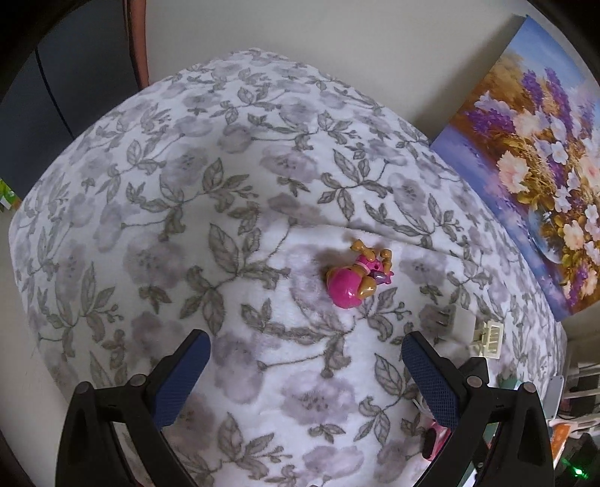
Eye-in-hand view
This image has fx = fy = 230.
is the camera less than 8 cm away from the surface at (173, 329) No.
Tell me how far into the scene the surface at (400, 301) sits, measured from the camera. 23.4 cm.
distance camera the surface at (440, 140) 32.6 cm.
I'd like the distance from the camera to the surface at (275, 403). 17.8 cm.
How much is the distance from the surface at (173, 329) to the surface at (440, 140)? 48.9 cm.
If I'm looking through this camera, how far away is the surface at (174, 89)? 28.0 cm.
